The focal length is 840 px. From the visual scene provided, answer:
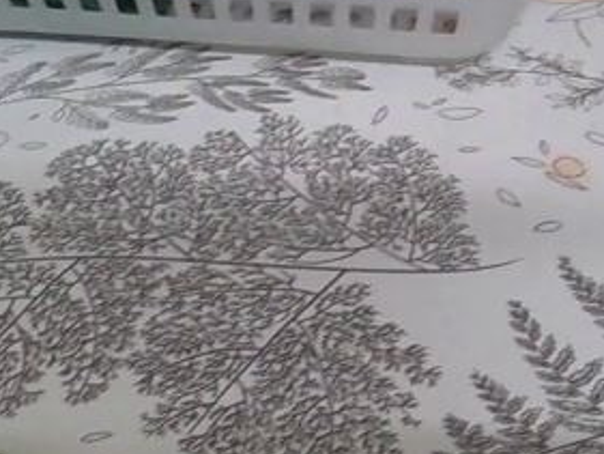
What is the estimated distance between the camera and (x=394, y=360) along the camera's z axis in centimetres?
17.6

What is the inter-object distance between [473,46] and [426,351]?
9.5 centimetres

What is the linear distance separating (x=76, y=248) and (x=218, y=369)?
4.9cm

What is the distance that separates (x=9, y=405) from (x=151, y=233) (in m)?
0.054

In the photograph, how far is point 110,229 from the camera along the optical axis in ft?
0.657

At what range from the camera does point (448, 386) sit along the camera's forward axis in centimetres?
17.2

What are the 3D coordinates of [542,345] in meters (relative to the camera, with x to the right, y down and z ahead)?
(0.050, 0.025, 0.178)

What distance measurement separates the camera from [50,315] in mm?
183

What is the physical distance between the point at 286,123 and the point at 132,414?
93 mm

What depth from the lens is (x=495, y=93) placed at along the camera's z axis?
234mm

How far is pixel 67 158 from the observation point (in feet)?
0.713

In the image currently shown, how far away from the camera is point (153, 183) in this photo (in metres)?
0.210

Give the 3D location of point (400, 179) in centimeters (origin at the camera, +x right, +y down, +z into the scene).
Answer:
(2.4, -1.1, 21.1)

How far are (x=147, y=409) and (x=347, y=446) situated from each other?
0.134 feet

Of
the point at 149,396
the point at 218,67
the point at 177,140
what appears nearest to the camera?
the point at 149,396

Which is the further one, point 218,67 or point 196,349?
point 218,67

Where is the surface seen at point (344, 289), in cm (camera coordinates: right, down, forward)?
(0.9, 1.4, 18.8)

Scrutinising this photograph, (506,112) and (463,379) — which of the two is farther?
(506,112)

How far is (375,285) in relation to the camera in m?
0.189

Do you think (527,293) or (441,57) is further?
(441,57)

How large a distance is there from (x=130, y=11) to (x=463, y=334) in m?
0.130

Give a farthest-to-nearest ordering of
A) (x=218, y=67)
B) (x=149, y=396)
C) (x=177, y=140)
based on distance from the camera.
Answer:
(x=218, y=67), (x=177, y=140), (x=149, y=396)

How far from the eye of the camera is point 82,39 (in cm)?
25.0
